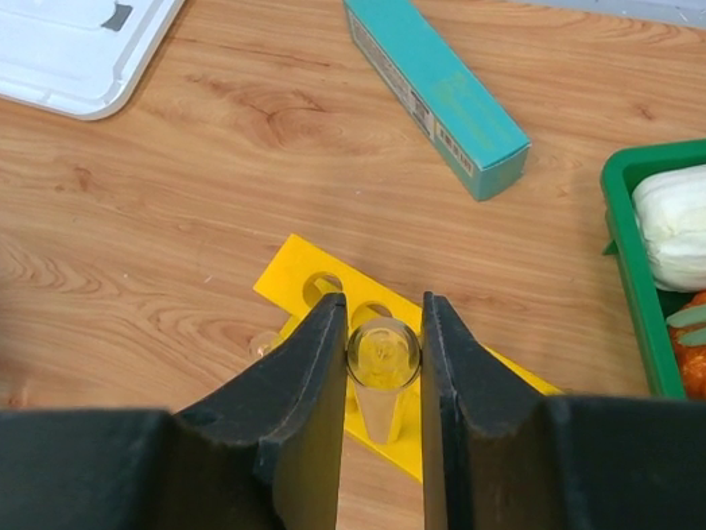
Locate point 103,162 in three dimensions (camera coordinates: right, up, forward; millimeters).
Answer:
(-201, 83, 474)

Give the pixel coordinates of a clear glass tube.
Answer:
[381,362]

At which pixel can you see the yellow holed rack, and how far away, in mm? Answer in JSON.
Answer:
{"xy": [303, 279], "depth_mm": 316}

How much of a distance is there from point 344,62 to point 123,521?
1.561ft

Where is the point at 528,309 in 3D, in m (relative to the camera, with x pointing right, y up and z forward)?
(0.119, -0.030, 0.384)

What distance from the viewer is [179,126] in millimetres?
475

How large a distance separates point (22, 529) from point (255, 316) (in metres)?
0.38

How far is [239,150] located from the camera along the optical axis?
0.46m

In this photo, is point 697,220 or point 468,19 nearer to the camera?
point 697,220

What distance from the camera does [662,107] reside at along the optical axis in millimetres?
420

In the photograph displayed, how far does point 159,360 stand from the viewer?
409 millimetres

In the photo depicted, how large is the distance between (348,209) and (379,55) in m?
0.12

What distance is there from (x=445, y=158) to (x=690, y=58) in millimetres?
211

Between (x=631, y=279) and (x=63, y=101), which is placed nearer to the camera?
(x=631, y=279)

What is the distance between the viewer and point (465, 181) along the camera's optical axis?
0.41 meters

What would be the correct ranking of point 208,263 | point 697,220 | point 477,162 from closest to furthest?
point 697,220 < point 477,162 < point 208,263

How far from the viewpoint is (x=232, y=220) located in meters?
0.44

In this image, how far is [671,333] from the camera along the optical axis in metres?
0.32

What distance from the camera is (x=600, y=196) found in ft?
1.32
